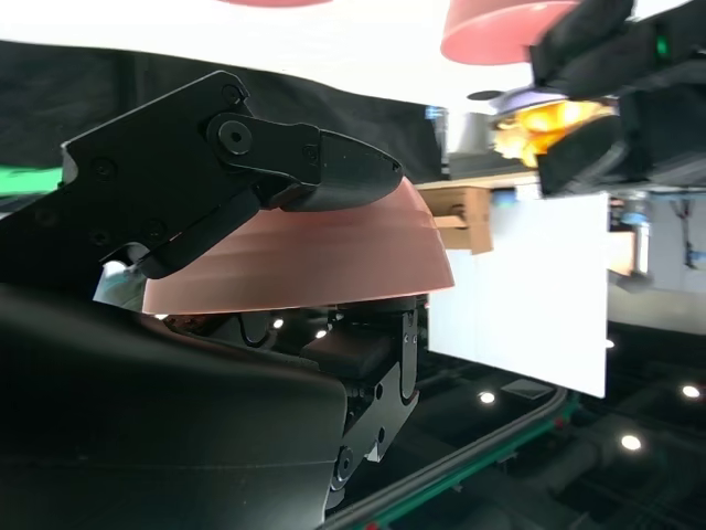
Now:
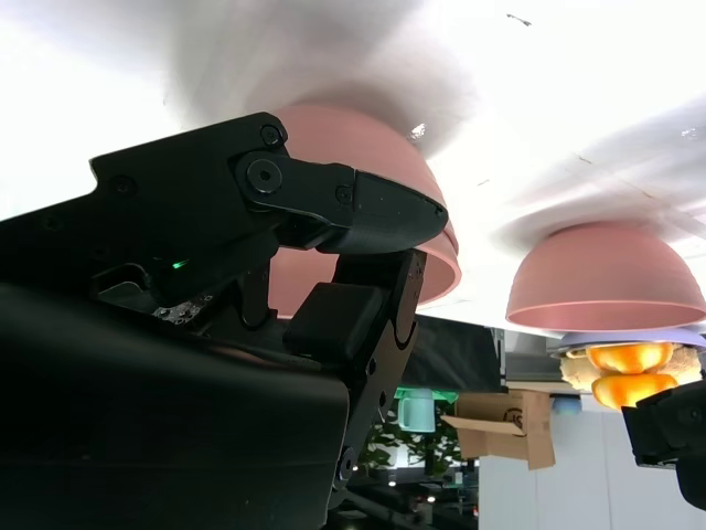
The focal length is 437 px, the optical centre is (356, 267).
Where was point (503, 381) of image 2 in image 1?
[445, 171]
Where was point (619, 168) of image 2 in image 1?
out of view
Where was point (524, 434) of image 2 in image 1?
[466, 226]
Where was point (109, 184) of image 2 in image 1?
on the gripper
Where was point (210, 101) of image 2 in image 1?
out of view
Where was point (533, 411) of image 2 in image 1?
[474, 205]
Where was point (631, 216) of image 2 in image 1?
out of view
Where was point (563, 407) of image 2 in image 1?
[500, 201]
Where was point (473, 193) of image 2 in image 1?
out of view
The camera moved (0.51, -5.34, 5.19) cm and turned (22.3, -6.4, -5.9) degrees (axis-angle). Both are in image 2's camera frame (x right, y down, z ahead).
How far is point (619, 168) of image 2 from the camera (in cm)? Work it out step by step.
In image 1: out of view, so can't triangulate
Depth: about 20.8 cm
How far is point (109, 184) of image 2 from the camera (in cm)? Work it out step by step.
In image 1: it moves with the camera, so can't triangulate
Depth: about 6.9 cm
